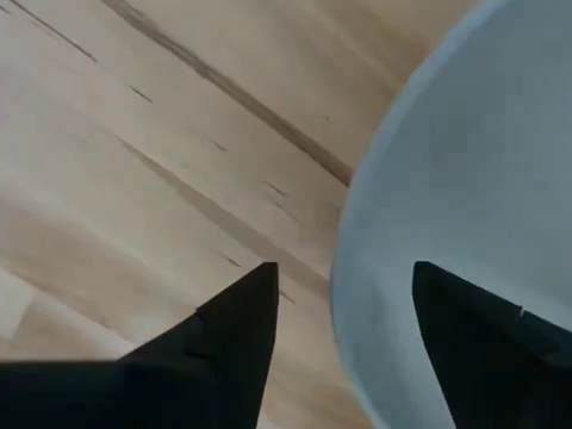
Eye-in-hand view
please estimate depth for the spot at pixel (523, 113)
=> The camera is 12.1 cm from the spot at pixel (523, 113).
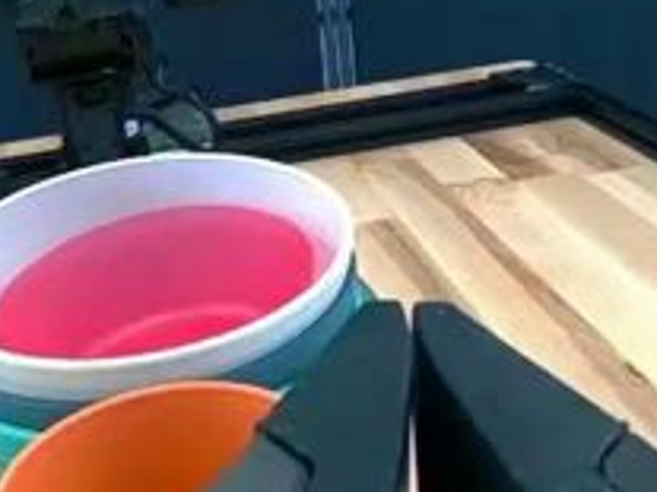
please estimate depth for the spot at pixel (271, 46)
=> The camera is 161.2 cm from the spot at pixel (271, 46).
